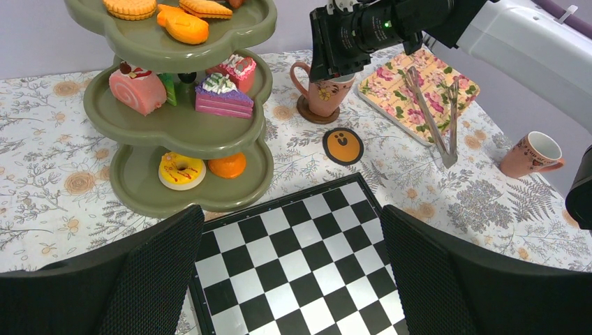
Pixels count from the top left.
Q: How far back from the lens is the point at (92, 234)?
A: It's 406mm away.
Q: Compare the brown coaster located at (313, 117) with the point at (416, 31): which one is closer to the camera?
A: The point at (416, 31) is closer to the camera.
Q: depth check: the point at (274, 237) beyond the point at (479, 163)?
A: No.
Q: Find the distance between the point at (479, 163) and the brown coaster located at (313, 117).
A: The distance is about 369mm.
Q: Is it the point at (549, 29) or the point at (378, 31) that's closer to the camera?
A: Closer: the point at (549, 29)
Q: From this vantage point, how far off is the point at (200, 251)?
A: I'd say 404mm.
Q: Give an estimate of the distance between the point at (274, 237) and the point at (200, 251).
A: It comes to 103mm.
